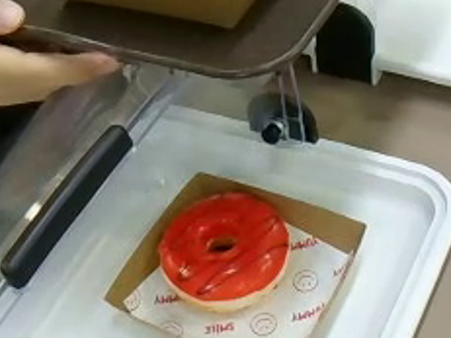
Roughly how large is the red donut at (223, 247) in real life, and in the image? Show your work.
Real size: about 9.1 cm
Opposite edges: (169, 281), (284, 223)
Size in pixels = sqrt((284 - 169)^2 + (281 - 223)^2) = 129 px
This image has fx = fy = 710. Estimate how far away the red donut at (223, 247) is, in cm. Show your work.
Depth = focal length * real size / size in pixels = 710 * 9.1 / 129 = 50.1 cm
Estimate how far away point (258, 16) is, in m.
0.362
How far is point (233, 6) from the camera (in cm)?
34.6
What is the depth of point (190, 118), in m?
0.592
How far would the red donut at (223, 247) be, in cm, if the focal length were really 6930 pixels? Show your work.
Depth = focal length * real size / size in pixels = 6930 * 9.1 / 129 = 488.9 cm
